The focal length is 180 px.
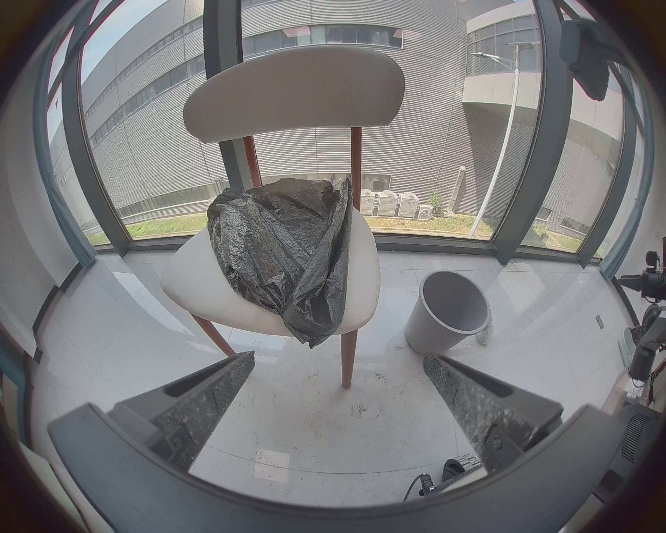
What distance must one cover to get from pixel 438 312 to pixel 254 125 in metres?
0.810

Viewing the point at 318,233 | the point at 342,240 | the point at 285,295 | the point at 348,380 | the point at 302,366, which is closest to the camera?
the point at 285,295

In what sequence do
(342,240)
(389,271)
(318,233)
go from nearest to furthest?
(342,240) → (318,233) → (389,271)

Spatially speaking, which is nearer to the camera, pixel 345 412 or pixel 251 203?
pixel 251 203

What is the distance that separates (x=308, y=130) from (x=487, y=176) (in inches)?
36.19

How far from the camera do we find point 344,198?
12.40 inches

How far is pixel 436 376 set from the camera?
7.7 cm

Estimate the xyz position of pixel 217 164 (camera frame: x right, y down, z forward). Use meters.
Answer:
(-0.575, -0.509, 0.728)

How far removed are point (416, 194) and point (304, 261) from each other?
2.703ft

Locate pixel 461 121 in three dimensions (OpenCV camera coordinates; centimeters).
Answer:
(57.4, -64.7, 55.5)

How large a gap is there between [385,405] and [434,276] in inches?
16.91

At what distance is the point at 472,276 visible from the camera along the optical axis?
82.6 cm

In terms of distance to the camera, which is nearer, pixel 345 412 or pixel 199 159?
pixel 345 412

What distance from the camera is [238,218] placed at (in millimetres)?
239

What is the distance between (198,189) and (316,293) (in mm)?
1080

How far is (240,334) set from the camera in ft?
2.060

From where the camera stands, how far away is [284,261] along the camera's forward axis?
0.230 meters

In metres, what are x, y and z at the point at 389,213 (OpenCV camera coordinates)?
(0.300, -0.286, 0.913)

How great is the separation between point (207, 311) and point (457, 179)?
42.62 inches

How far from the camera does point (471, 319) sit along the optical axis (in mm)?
475

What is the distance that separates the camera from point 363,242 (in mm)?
299

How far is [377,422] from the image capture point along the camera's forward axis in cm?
41.8

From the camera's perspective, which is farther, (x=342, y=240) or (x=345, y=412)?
(x=345, y=412)
